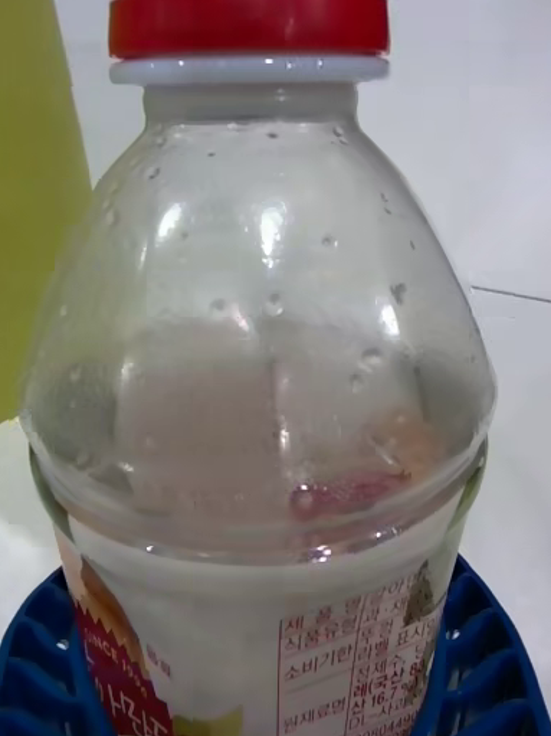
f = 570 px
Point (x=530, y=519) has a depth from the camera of 25 cm.
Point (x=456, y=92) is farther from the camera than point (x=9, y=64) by 30 cm.
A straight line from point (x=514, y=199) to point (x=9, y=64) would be 32 cm long.
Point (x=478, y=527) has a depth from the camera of 25 cm.
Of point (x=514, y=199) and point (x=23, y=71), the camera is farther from point (x=514, y=199).
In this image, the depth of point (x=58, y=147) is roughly 20 cm.
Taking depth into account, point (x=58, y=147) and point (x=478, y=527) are 23 cm apart.
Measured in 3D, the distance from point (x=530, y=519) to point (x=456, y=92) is 35 cm.
